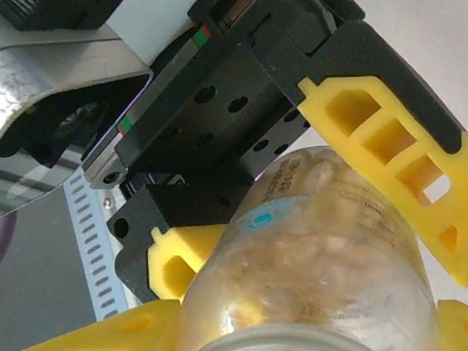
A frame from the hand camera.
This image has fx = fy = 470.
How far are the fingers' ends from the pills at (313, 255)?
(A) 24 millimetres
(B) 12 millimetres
A
